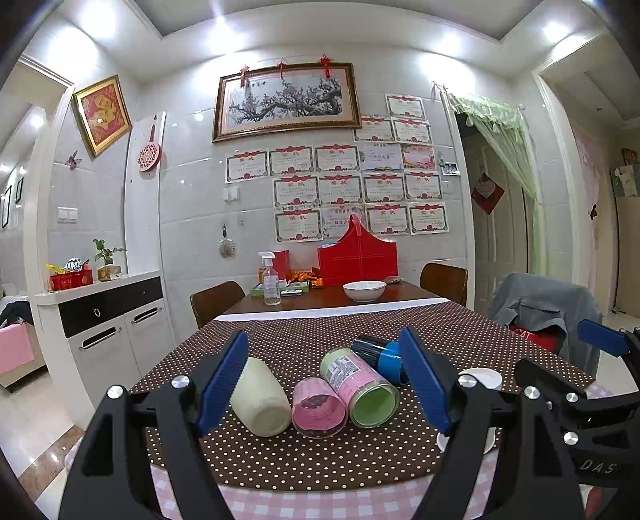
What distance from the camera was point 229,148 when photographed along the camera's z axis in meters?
1.395

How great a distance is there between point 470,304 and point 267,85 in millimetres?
2121

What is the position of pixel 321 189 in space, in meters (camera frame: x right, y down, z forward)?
(-0.004, -0.478, 1.437)

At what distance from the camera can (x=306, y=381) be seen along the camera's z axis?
12.01 inches

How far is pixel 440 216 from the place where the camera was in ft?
4.815

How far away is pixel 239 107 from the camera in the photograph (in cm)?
135.6

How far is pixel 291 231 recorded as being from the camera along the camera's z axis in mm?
1459

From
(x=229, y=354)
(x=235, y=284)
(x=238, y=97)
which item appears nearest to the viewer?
(x=229, y=354)

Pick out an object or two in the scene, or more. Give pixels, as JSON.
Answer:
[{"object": "white cup", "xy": [482, 378]}]

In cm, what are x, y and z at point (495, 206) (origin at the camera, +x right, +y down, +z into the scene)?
(170.3, -60.9, 192.9)

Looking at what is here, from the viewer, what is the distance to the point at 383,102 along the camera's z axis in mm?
1382

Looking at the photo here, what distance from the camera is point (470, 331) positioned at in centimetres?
50.8

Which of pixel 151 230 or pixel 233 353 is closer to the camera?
pixel 233 353

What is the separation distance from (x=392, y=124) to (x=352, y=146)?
1.116 ft

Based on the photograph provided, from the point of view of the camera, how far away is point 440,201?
1458 mm

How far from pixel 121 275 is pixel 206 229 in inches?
24.84

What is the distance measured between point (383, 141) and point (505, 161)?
1.052 m

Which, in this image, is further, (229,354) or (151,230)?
(151,230)
